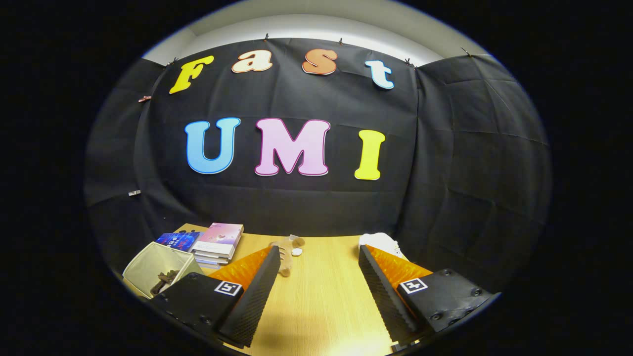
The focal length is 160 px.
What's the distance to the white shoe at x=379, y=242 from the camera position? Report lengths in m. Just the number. 0.519
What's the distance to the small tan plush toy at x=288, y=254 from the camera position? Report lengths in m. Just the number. 0.533
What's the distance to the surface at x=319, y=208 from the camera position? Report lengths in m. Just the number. 0.846
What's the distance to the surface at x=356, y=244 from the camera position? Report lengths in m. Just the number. 0.682
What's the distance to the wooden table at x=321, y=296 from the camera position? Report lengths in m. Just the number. 0.380
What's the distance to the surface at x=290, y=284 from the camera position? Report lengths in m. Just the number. 0.428
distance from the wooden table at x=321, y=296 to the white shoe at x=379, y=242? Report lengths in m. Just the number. 0.292
